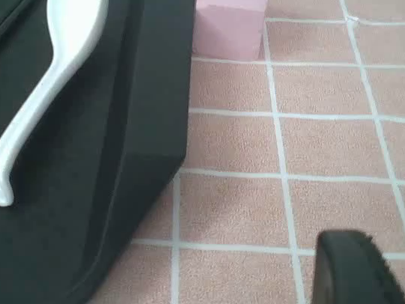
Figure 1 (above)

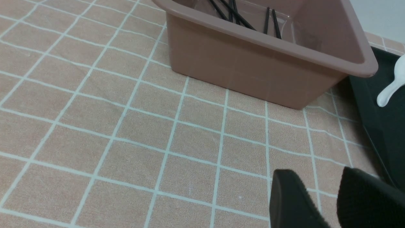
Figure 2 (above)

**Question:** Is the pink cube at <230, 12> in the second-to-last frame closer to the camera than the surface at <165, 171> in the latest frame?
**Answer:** no

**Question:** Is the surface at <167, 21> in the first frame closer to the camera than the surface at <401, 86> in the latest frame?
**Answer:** yes

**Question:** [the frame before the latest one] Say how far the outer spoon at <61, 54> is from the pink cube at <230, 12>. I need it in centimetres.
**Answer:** 8.9

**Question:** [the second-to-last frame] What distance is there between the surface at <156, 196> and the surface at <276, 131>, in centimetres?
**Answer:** 8.3

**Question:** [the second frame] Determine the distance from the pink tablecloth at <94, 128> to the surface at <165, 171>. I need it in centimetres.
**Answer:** 7.2

